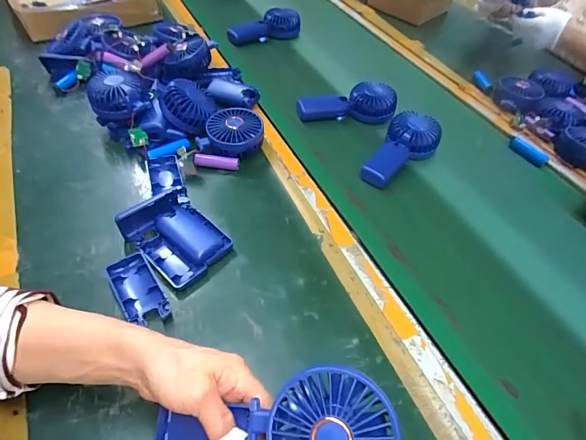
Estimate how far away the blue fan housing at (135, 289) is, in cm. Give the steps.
Edges: (129, 255), (163, 321)
True size ≈ 8.3 cm
Apparent size = √((163 - 129)² + (321 - 255)²) = 74 px
Focal length ≈ 380 px
Distance = focal length × true size / apparent size = 380 × 8.3 / 74 = 42.6 cm
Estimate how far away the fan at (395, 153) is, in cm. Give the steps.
Edges: (426, 114), (378, 188)
True size ≈ 14.0 cm
Apparent size = √((426 - 378)² + (188 - 114)²) = 88 px
Distance = focal length × true size / apparent size = 380 × 14.0 / 88 = 60.5 cm
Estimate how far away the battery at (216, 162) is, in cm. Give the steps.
Edges: (193, 159), (239, 165)
True size ≈ 6.8 cm
Apparent size = √((239 - 193)² + (165 - 159)²) = 46 px
Distance = focal length × true size / apparent size = 380 × 6.8 / 46 = 56.2 cm
